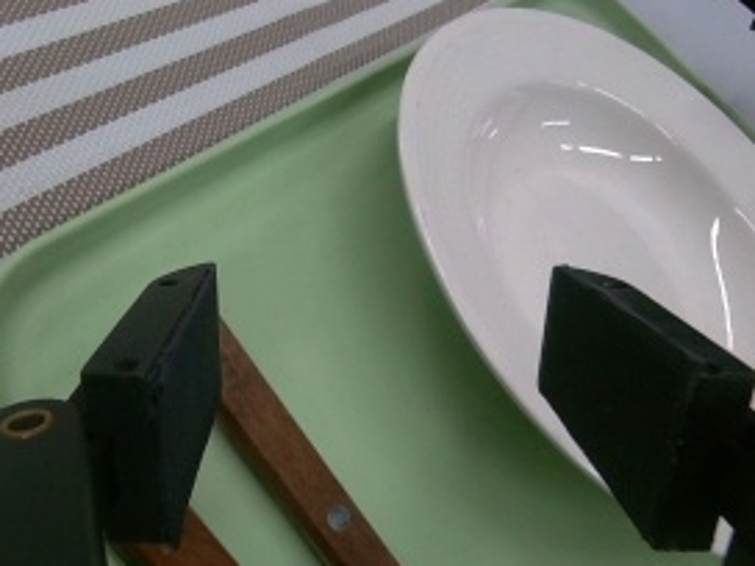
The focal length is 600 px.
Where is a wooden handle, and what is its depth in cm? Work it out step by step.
Location: (262, 428)
Opposite edges: (291, 509), (333, 478)
Size in pixels = √((333 − 291)² + (509 − 478)²) = 52 px
Actual size ≈ 1.3 cm
Distance from the camera = focal length × actual size ÷ size in pixels = 600 × 1.3 ÷ 52 = 15.0 cm
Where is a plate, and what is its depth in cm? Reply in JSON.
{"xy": [581, 167], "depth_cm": 25.5}
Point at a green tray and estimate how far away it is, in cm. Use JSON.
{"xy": [523, 556], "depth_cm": 17.2}
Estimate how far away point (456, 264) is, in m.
0.163
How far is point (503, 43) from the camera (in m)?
0.229
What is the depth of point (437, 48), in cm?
20.4
